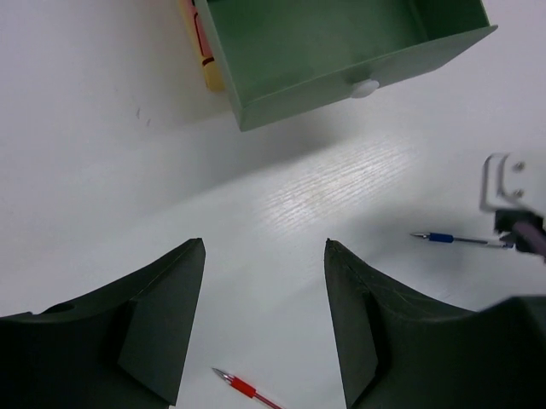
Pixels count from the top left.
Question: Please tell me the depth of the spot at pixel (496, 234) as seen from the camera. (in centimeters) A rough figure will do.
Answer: About 43 cm

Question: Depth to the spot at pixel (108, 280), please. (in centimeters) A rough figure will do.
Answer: About 37 cm

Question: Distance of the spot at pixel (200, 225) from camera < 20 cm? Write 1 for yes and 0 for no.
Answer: 0

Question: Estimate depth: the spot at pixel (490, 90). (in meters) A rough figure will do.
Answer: About 0.45 m

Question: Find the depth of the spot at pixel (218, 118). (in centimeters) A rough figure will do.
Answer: About 41 cm

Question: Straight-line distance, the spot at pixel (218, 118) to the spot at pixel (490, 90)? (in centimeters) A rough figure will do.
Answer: About 37 cm

